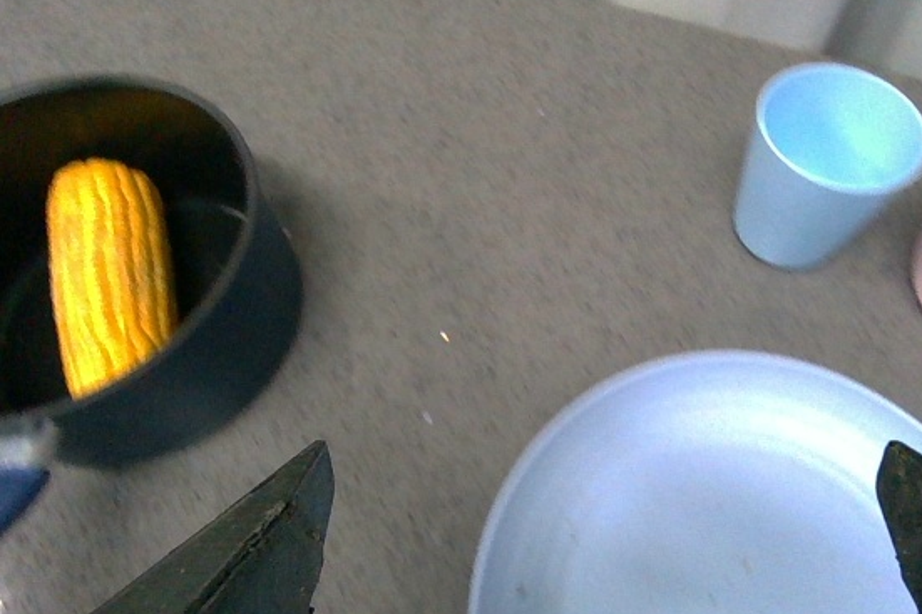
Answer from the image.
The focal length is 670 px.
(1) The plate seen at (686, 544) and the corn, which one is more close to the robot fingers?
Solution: The plate
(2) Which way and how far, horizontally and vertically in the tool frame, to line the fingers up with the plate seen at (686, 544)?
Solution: Right by 5.6 cm; down by 15.8 cm
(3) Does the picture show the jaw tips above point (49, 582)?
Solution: Yes
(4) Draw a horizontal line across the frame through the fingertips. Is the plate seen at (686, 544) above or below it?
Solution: Below
